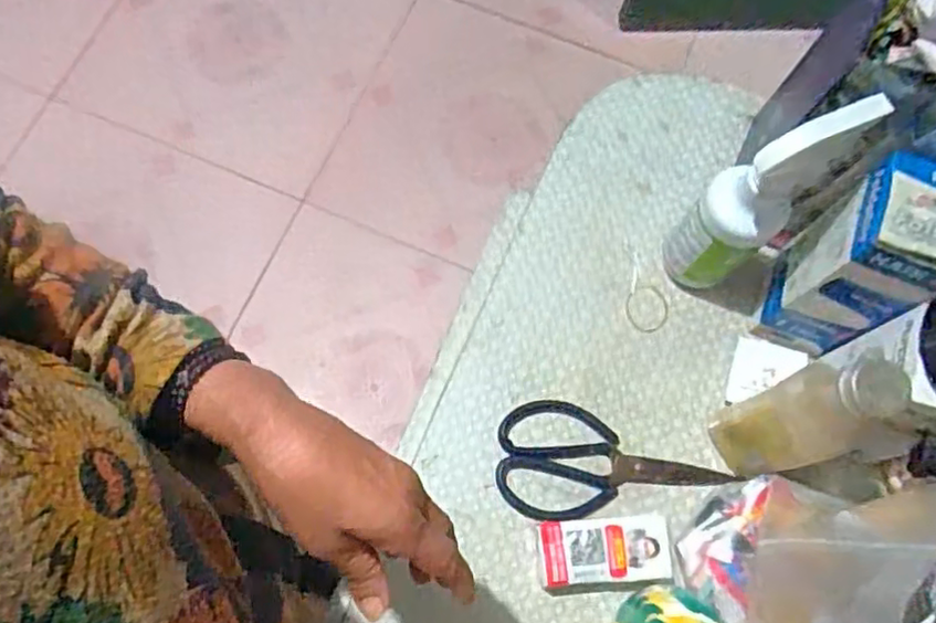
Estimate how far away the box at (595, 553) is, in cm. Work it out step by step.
Endpoints: (538, 560), (671, 549)
True span ≈ 10.8 cm
Span in pixels = √((671 − 538)² + (560 − 549)²) = 133 px
Focal length ≈ 700 px
Distance from the camera = focal length × true span ÷ span in pixels = 700 × 10.8 ÷ 133 = 56.8 cm
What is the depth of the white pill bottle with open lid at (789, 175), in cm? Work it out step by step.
Endpoints: (682, 288), (879, 94)
True span ≈ 21.6 cm
Span in pixels = √((879 − 682)² + (288 − 94)²) = 276 px
Distance from the camera = focal length × true span ÷ span in pixels = 700 × 21.6 ÷ 276 = 54.8 cm
